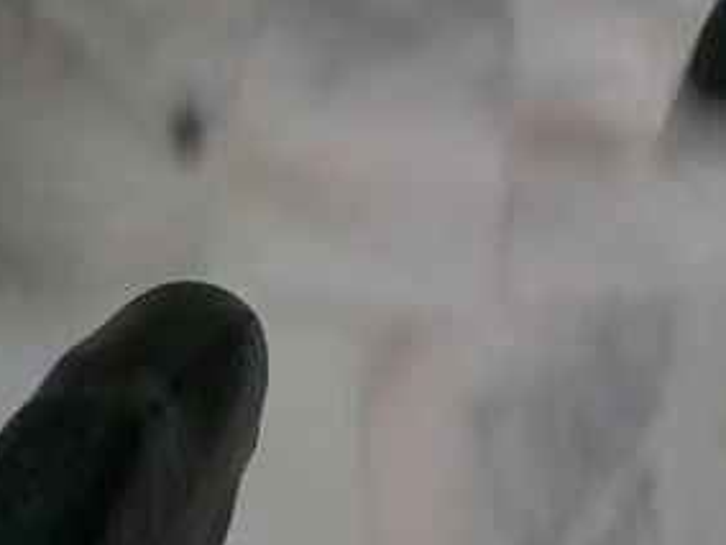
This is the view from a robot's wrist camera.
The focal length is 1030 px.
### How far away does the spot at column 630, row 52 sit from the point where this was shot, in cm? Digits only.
85.0

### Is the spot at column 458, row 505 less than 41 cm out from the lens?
no

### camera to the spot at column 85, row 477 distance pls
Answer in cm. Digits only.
7.1

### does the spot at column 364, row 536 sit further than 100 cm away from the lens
no

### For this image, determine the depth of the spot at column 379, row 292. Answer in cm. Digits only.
85.4

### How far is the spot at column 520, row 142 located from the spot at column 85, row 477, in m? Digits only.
0.811

